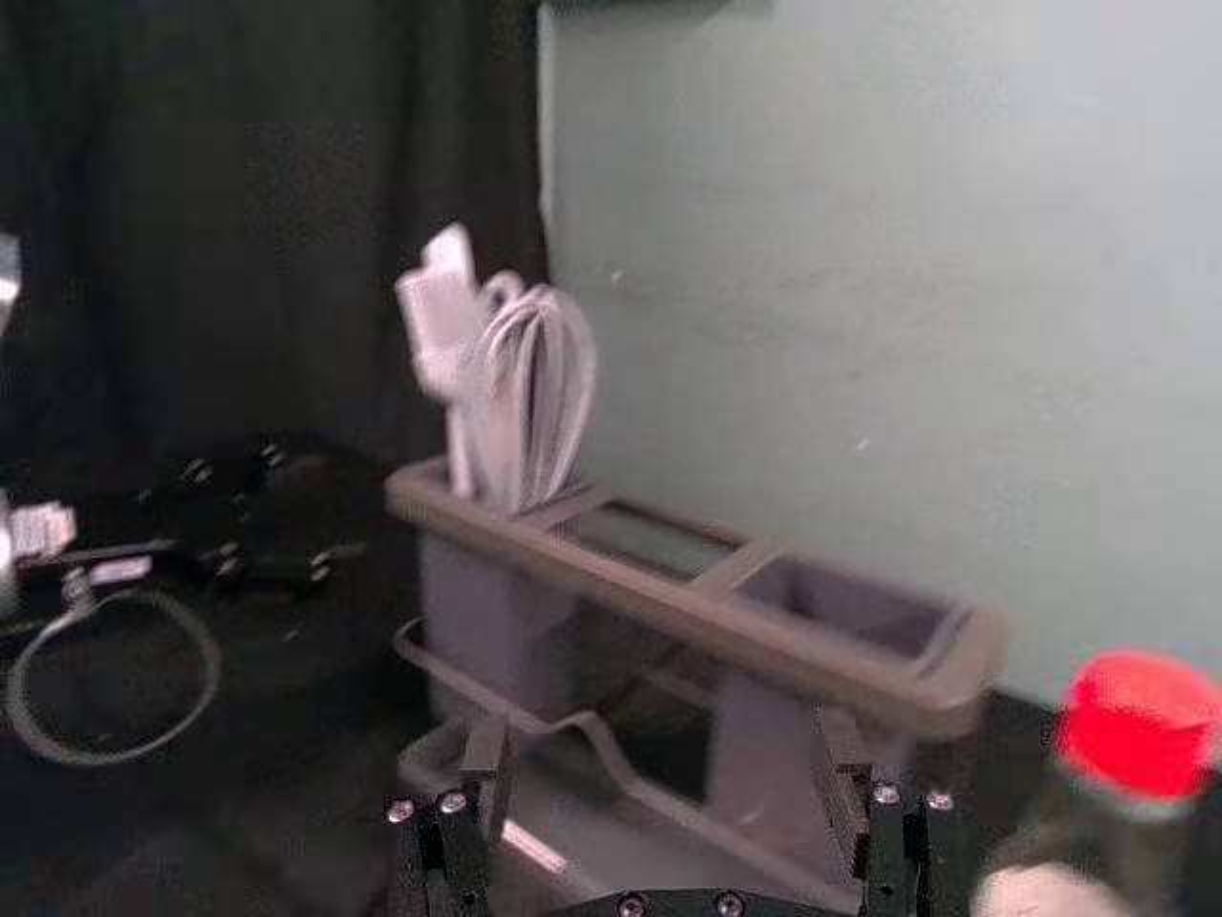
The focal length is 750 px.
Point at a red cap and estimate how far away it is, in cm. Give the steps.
Location: (1138, 721)
Edge pixels: (1122, 789), (1156, 655)
Span in pixels = sqrt((1156 - 1122)**2 + (789 - 655)**2) = 138 px
Actual span ~ 3.4 cm
Distance from the camera = focal length * actual span / span in pixels = 750 * 3.4 / 138 = 18.5 cm
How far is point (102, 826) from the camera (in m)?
0.336
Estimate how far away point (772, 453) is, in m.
0.853
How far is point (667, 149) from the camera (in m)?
0.824
